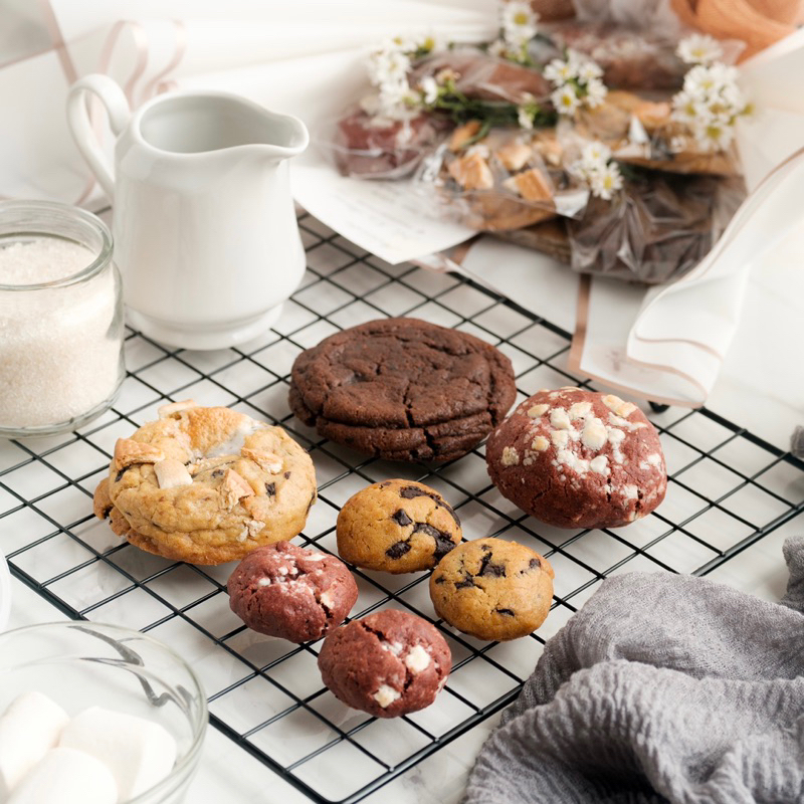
With the gripper opened to 10 inches, will the white ceramic milk pitcher at <198, 210> fit between the fingers? Return a boolean.
Answer: True
What is the maximum extent of the plastic wrapped cookie package at <642, 228>, in inches?
Answer: Around 4.5 inches.
How far away does the white ceramic milk pitcher at <198, 210> sit from the point where this was shot, in inches?
Answer: Around 28.8 inches.
Find the depth of the plastic wrapped cookie package at <642, 228>. In inches, please.
Answer: Around 32.8 inches.
Sanity check: how long is the large chocolate cookie at <403, 389> really, in inches?
Answer: Around 3.7 inches.
I need the length of the white chocolate chunk cookie at <207, 485>. In inches, please.
Answer: Around 3.3 inches.
